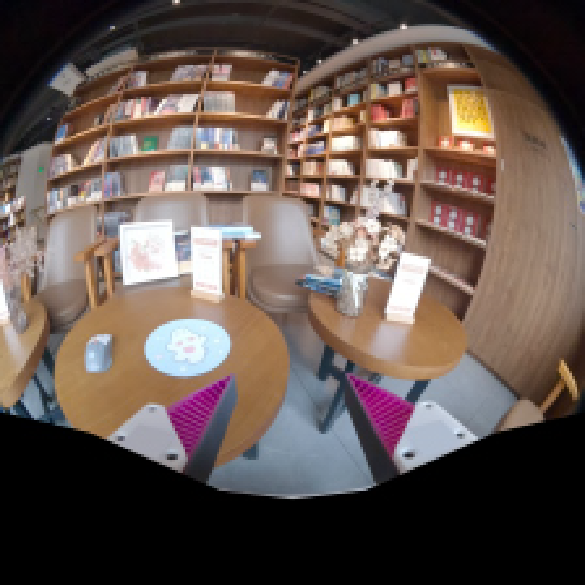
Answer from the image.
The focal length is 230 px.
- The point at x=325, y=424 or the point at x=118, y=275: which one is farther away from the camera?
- The point at x=118, y=275 is deeper.
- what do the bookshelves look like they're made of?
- wood
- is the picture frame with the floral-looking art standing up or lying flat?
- standing up
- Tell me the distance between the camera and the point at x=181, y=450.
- The depth is 6.4 cm.
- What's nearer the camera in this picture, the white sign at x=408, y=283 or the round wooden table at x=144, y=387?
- The round wooden table is nearer the lens.
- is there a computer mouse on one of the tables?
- yes, there is
